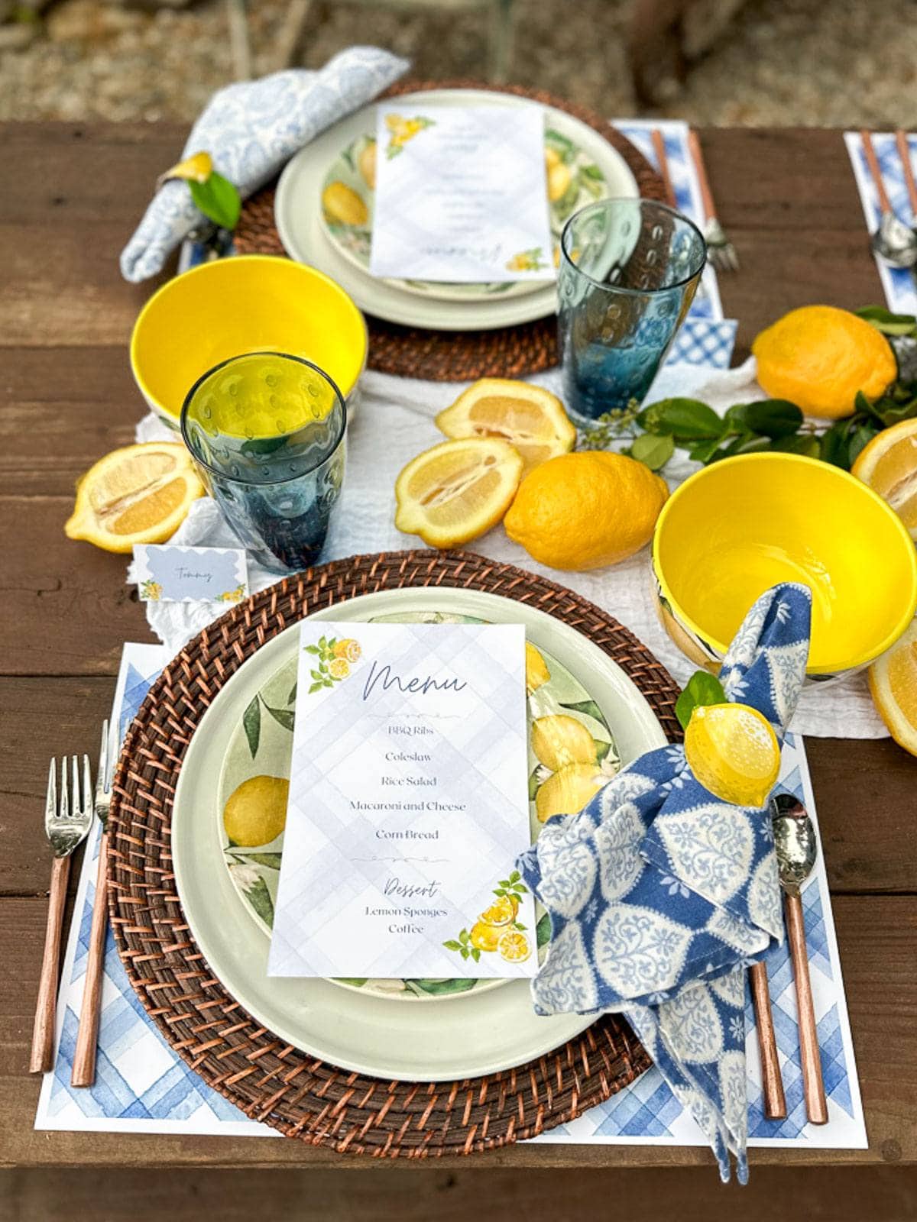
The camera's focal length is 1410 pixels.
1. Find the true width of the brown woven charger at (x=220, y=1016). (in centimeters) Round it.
Best guess: 31 cm.
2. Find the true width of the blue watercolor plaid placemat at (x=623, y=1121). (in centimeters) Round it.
Best guess: 42 cm.
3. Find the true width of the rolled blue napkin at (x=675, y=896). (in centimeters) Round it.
Best guess: 13 cm.
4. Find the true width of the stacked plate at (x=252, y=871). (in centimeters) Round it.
Best guess: 26 cm.
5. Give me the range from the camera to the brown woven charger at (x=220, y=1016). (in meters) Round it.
Roughly 0.73 m.
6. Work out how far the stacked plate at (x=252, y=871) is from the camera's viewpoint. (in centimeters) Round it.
That's 75 cm.
